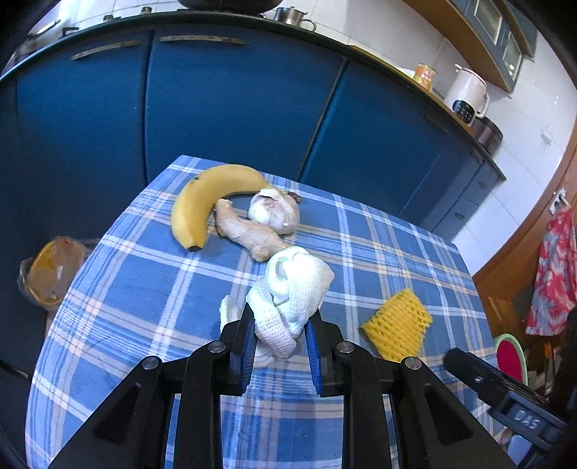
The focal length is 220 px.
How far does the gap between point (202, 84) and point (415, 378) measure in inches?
18.50

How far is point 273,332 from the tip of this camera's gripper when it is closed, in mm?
39

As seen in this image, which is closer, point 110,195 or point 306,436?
point 306,436

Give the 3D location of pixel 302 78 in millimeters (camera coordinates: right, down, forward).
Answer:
(37, -332, 348)

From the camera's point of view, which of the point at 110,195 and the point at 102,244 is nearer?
the point at 102,244

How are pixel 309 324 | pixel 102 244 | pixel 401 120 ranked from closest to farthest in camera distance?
1. pixel 309 324
2. pixel 102 244
3. pixel 401 120

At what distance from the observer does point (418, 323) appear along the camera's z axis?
0.613ft

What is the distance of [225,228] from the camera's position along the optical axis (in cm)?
20.6

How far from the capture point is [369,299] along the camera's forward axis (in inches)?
8.34

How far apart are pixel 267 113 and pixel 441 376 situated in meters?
0.514

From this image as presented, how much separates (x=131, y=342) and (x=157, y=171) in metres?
0.417

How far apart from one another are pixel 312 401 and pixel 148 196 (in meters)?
0.264

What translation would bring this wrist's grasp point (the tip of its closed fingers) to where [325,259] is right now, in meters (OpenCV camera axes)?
(0.044, -0.021, 0.101)

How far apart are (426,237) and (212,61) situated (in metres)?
0.501

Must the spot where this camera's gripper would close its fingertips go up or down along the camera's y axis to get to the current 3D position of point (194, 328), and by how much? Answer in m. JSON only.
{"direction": "down", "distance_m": 0.026}

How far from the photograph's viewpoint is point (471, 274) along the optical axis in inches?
41.32

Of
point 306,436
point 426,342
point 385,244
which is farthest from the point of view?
point 385,244

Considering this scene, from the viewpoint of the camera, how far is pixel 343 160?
1.754 ft

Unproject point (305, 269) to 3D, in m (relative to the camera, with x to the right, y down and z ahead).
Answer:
(0.010, 0.010, 0.094)

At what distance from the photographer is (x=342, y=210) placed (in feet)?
0.992

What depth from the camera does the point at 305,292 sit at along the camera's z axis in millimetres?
90

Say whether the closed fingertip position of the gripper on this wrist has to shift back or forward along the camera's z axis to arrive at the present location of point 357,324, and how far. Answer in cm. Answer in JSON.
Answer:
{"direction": "forward", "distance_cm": 5.8}

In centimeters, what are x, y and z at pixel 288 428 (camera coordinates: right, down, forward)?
(0.4, 12.5, 11.5)

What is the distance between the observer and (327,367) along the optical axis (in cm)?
6.7

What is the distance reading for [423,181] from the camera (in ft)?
2.201

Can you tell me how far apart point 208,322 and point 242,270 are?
2.26 inches

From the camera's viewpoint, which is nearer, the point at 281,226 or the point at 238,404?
the point at 238,404
